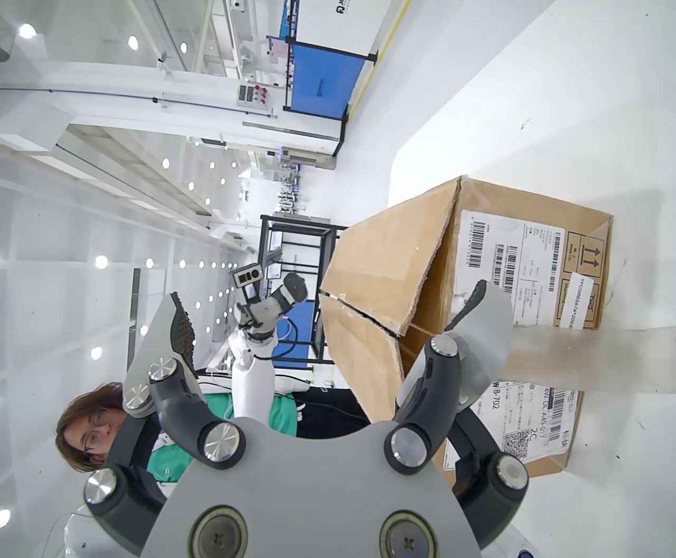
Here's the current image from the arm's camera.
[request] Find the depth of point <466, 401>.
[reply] It's roughly 80 mm from the lens.
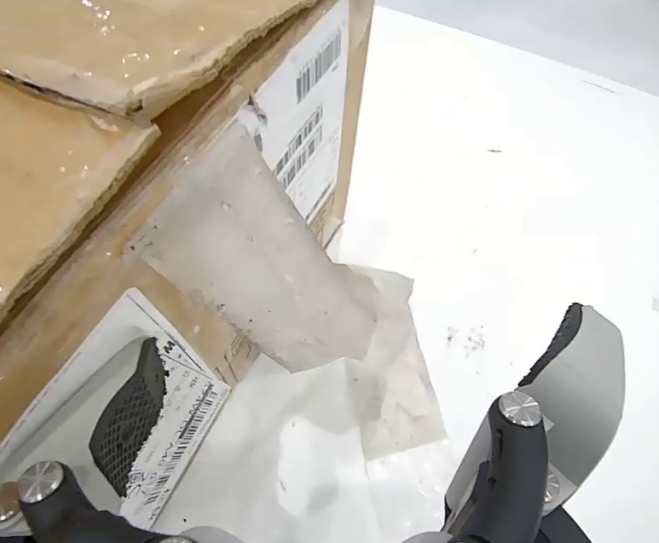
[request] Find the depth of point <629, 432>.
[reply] It's roughly 219 mm from the lens.
